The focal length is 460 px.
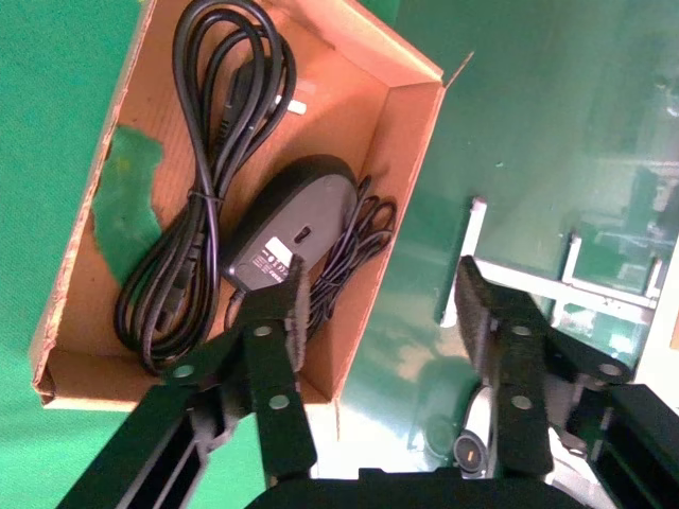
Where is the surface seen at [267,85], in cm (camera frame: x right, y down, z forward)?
(-3.8, -9.0, 24.7)

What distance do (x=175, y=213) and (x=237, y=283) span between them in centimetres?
5.3

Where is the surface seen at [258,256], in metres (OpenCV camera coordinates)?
(-0.048, 0.001, 0.278)

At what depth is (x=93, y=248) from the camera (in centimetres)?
24.3

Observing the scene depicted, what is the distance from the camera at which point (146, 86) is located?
243 mm

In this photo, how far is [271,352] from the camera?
0.356 feet

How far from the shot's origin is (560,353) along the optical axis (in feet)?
0.365

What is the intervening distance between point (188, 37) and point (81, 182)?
0.091 metres

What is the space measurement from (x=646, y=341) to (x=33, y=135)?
1236 millimetres

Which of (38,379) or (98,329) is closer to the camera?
(38,379)

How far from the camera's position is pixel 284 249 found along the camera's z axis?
0.288m

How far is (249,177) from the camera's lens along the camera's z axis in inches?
11.37

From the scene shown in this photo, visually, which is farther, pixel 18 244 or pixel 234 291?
pixel 234 291

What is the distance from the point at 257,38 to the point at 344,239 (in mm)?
135

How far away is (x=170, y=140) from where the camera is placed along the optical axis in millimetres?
257

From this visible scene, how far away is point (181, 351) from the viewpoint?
0.270 m

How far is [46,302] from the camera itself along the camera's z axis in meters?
0.239

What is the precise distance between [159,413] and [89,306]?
0.596 feet

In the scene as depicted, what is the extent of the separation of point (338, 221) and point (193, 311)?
0.108 meters

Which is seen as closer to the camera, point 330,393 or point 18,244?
point 18,244

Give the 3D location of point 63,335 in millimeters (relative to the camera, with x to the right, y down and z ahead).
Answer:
(-143, 42, 241)

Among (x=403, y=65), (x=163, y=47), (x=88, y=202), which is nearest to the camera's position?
(x=88, y=202)

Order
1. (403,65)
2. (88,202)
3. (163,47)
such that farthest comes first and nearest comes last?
1. (403,65)
2. (163,47)
3. (88,202)
